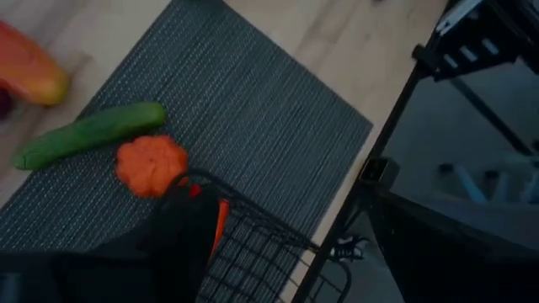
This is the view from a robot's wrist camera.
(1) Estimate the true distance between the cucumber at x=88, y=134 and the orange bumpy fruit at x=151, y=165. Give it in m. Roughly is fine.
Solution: 0.08 m
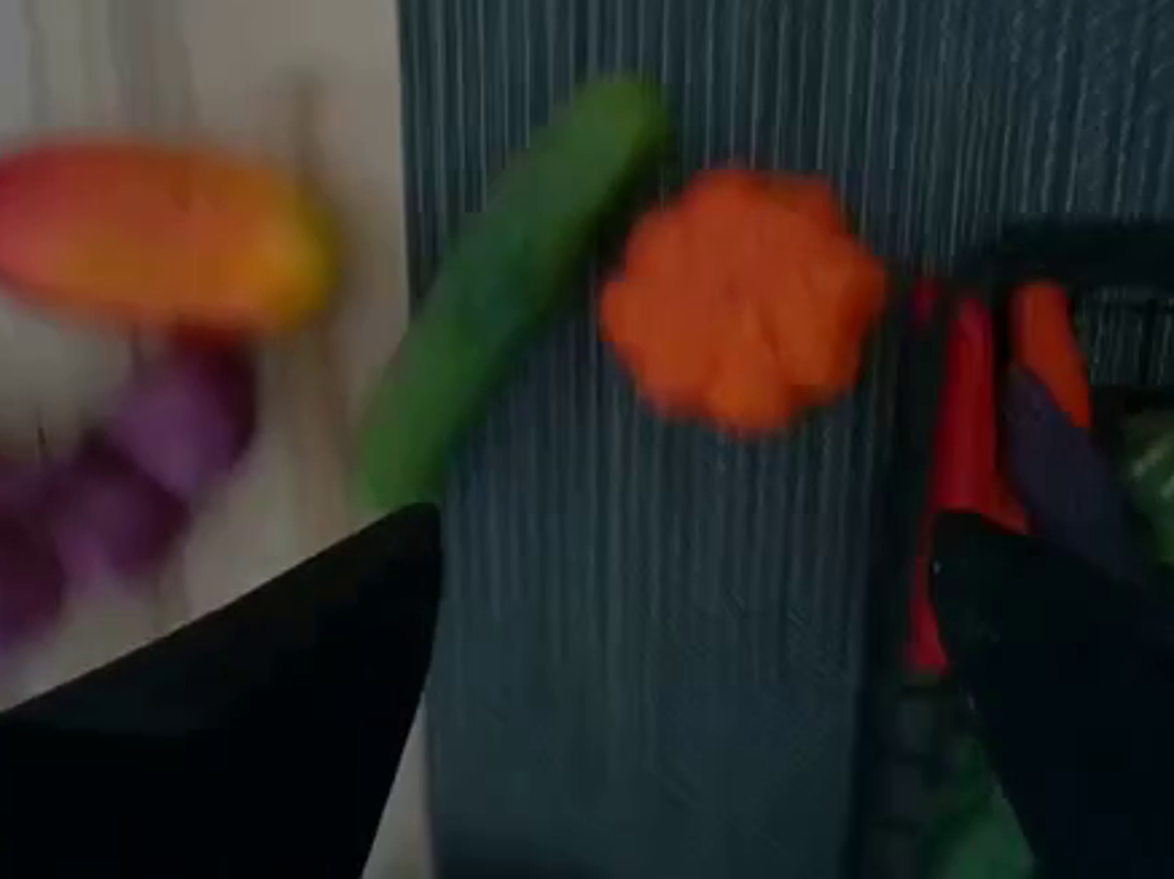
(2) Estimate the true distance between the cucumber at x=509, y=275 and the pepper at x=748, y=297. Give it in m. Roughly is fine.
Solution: 0.07 m
